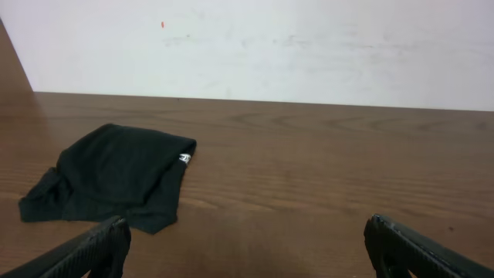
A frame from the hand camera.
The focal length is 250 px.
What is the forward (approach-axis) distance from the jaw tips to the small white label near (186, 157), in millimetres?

268 millimetres

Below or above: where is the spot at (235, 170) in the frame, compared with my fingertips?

Above

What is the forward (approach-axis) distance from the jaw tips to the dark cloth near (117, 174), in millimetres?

201 millimetres

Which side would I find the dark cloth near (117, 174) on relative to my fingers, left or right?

Left

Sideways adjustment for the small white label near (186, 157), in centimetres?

Left 9.8 centimetres

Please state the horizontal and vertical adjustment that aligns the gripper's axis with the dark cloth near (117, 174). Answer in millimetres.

Left 172 millimetres; down 112 millimetres

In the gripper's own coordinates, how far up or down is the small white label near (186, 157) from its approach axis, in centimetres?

Down 12.5 centimetres

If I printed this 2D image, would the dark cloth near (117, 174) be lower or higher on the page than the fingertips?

Higher

